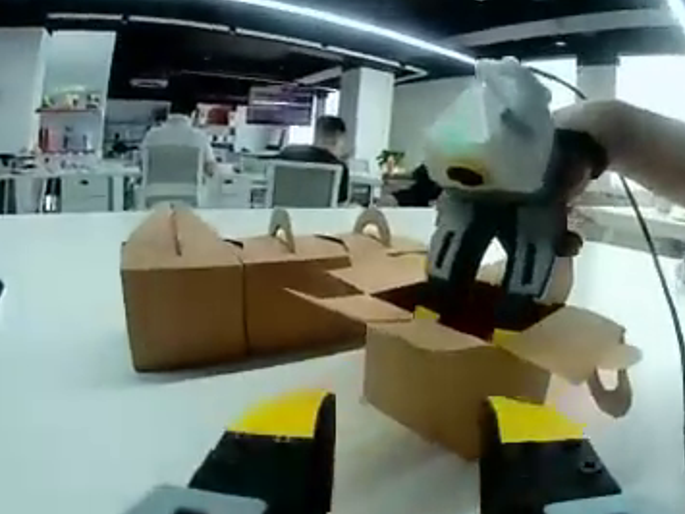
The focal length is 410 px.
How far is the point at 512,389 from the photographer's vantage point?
21.4cm

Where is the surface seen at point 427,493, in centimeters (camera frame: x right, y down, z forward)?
(4.1, 12.9, 19.0)

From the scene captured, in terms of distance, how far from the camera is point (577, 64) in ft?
12.46

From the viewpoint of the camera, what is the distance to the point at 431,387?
0.22m

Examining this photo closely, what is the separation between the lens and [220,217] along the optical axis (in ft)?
3.13

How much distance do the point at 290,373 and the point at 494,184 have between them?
0.21 meters

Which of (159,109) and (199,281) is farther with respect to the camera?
(159,109)

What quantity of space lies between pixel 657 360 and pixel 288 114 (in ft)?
10.58

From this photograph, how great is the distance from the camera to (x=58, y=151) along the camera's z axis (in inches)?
118.02

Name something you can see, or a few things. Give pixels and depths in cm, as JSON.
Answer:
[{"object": "open box", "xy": [454, 381], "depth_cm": 21.0}]

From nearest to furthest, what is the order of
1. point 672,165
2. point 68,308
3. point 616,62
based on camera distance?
point 672,165
point 68,308
point 616,62

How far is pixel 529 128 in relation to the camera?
200 mm

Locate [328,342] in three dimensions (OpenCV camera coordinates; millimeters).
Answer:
(-13, 79, 367)

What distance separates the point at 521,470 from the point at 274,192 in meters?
2.41

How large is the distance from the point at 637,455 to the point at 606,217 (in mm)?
2461

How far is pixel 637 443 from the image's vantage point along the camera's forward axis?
20.1 centimetres

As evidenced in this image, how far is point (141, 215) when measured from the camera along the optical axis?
905mm

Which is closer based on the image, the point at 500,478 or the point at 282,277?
the point at 500,478
